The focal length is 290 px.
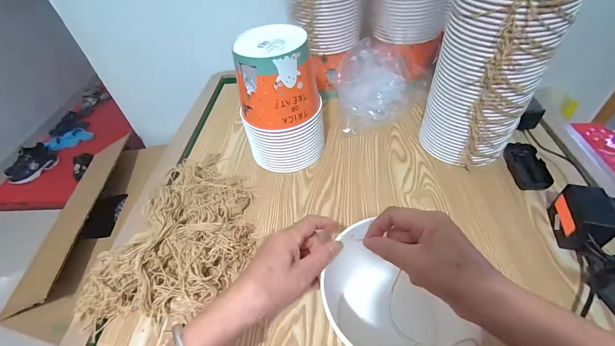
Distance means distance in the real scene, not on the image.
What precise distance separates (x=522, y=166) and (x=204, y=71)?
4.186 feet

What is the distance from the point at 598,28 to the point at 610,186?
0.936 metres

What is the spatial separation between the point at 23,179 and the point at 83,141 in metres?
0.442

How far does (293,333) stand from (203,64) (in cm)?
126.5

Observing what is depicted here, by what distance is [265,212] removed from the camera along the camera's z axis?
540 mm

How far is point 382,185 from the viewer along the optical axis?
562 mm

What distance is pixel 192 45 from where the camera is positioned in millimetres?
1265

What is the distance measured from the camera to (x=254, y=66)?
1.482ft

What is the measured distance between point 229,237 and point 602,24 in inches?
60.96

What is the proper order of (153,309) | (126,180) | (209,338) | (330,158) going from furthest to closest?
(126,180) → (330,158) → (153,309) → (209,338)

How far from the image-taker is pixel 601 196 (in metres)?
0.412

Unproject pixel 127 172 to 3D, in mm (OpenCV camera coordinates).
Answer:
(-687, -1, 1090)

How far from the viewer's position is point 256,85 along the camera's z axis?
475mm

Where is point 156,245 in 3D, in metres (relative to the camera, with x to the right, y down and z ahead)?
(-0.243, 0.116, 0.459)

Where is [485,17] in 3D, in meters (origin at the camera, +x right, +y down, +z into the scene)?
(0.246, -0.216, 0.396)

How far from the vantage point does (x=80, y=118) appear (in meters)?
2.309

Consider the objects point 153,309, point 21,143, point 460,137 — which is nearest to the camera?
point 153,309

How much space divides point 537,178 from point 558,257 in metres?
0.152

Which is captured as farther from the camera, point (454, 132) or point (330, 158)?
point (330, 158)

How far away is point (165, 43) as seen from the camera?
119.3 centimetres

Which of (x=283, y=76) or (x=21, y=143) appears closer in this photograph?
(x=283, y=76)

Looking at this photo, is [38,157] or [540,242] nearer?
[540,242]

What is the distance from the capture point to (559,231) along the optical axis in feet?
1.484
